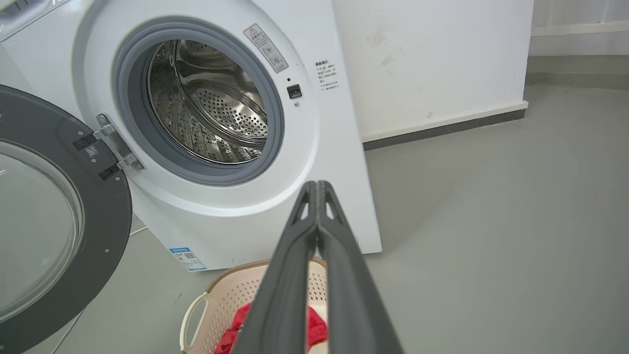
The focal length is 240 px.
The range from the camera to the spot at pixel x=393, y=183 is 910 millimetres.
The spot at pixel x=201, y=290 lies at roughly 751 millimetres from the camera.
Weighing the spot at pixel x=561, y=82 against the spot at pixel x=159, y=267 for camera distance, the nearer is the spot at pixel x=159, y=267.
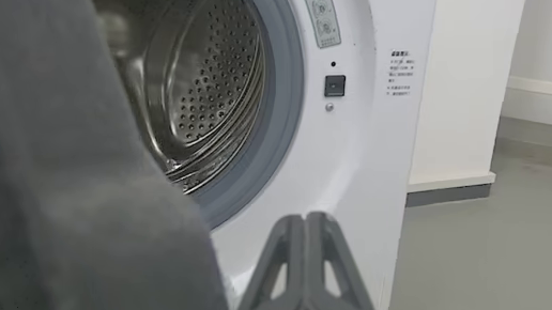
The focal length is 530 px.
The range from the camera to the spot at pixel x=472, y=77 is 1306 millimetres.
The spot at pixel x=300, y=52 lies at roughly 523 millimetres from the camera.
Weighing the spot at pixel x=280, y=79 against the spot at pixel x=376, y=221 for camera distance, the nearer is the spot at pixel x=280, y=79.
